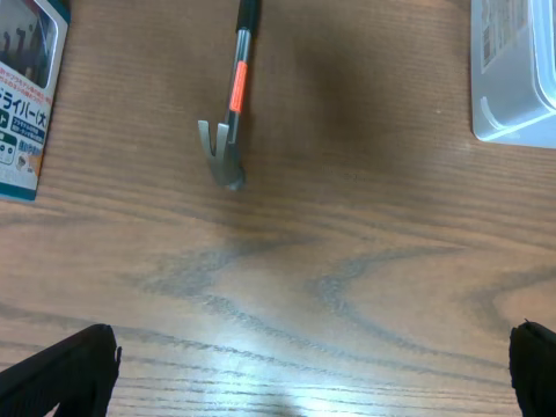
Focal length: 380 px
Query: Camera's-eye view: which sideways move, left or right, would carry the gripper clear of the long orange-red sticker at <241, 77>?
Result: right
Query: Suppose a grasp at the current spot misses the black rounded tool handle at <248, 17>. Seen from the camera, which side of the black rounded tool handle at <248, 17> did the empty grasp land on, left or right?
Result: right
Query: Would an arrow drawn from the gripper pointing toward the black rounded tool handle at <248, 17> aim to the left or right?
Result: left
